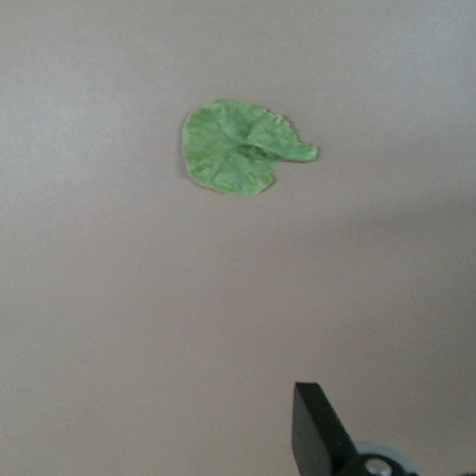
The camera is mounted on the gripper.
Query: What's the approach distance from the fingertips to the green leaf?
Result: 414 mm
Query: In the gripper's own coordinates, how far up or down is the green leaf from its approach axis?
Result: 112 mm up
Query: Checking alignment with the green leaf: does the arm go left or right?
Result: Right
